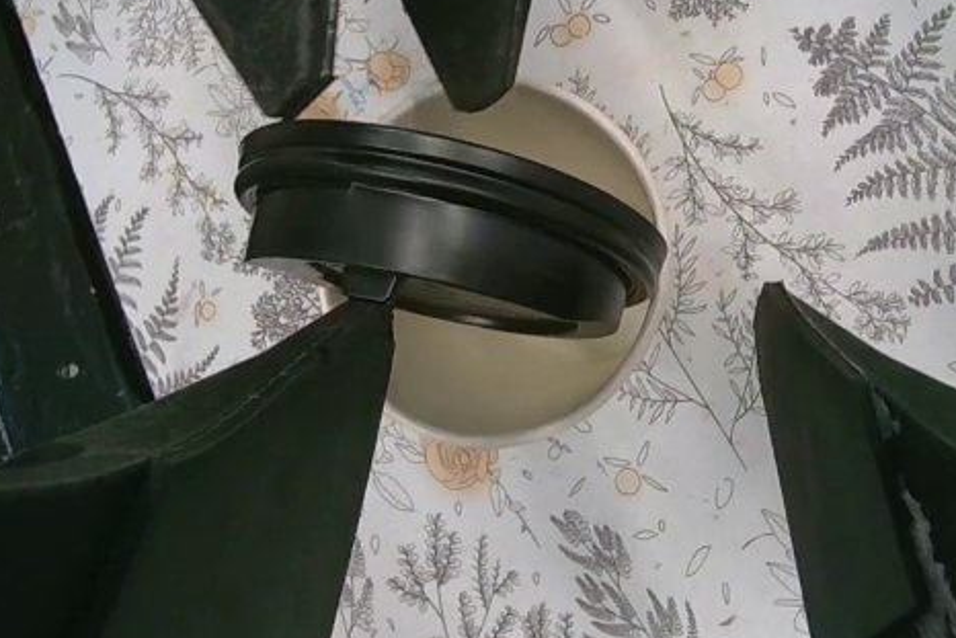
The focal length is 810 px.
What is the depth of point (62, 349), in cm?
35.5
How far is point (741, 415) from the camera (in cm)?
27.8
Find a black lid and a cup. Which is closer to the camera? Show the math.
Black lid: pixel (464, 232), depth ≈ 13.3 cm
Cup: pixel (472, 386), depth ≈ 20.3 cm
Compare the depths: 13.3 < 20.3
Closer to the camera: black lid
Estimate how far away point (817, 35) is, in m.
0.29
